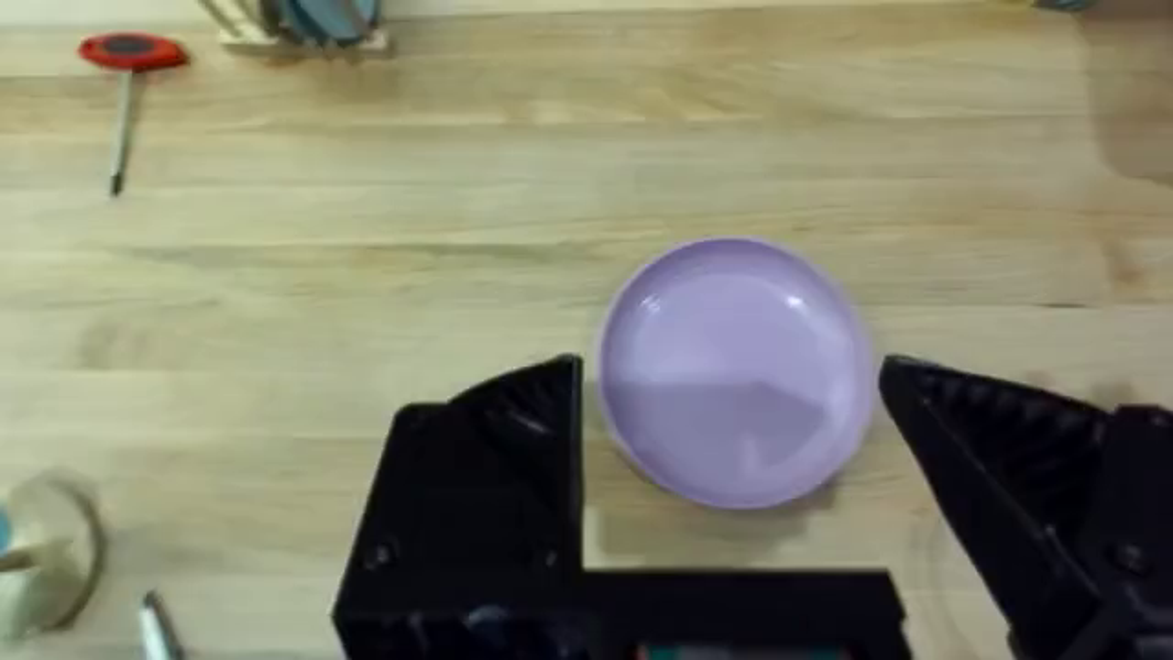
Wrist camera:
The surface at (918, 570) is 0mm above the table.
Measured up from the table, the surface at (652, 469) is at 21mm.
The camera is 450mm above the table.
